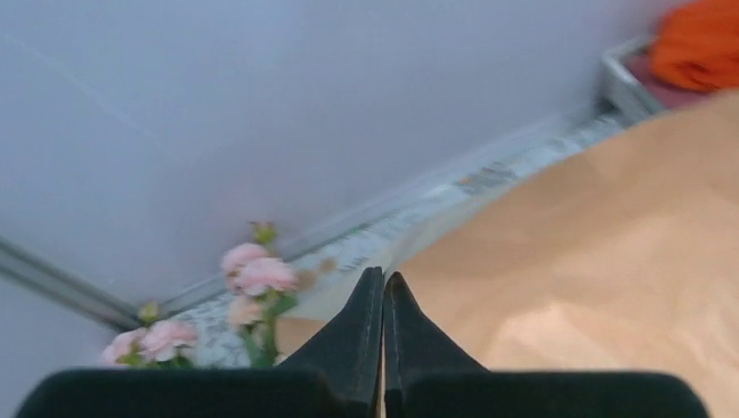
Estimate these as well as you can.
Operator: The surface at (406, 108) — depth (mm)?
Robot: ~626 millimetres
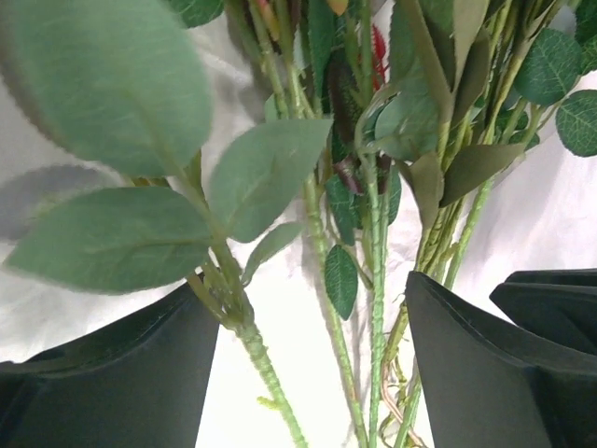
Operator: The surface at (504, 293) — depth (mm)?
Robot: ~221 millimetres
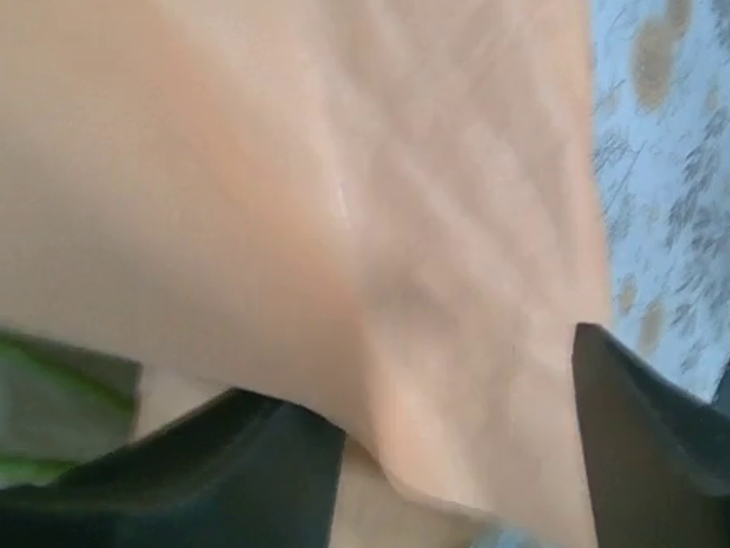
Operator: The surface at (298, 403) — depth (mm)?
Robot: ~102 millimetres
